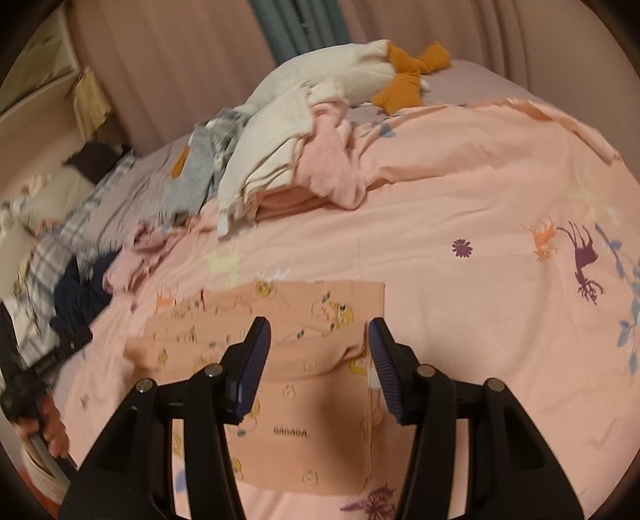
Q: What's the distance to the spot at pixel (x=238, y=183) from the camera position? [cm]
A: The spot at pixel (x=238, y=183) sits about 35.2 cm away.
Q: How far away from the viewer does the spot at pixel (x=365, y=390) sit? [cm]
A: Looks like 19.3 cm.
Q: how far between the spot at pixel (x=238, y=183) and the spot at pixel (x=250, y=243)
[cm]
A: approx 9.6 cm
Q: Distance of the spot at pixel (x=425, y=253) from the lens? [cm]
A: Roughly 26.7 cm.
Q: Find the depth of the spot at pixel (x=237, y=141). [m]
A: Approximately 0.434 m.
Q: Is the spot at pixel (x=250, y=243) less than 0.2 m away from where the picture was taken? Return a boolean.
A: false
